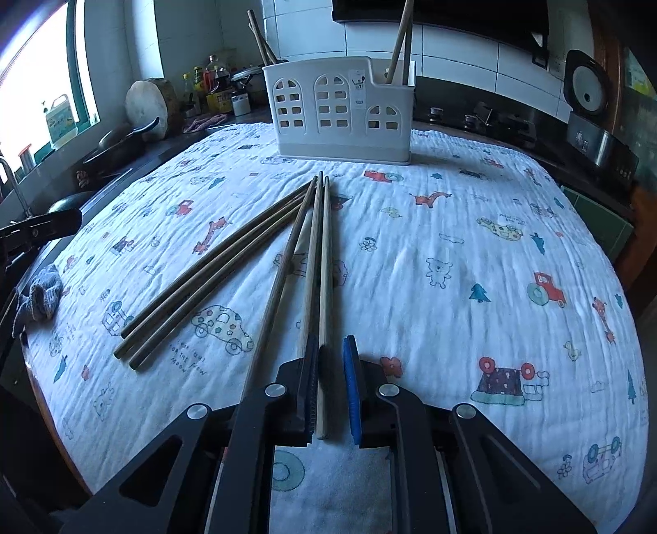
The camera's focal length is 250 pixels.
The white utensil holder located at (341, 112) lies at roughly 260 mm from the camera.
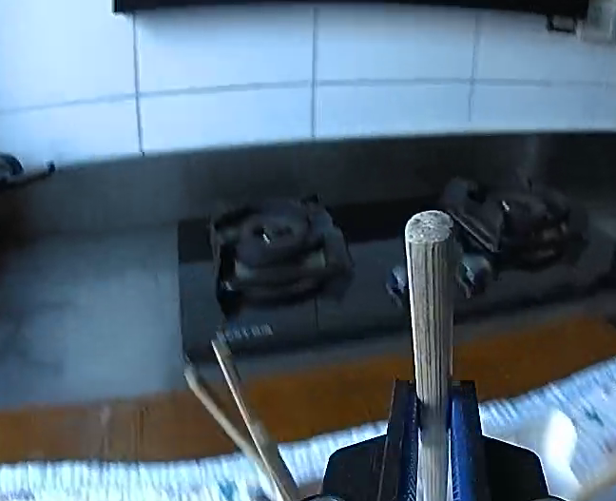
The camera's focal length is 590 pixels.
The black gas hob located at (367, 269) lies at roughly 886 mm from the camera.
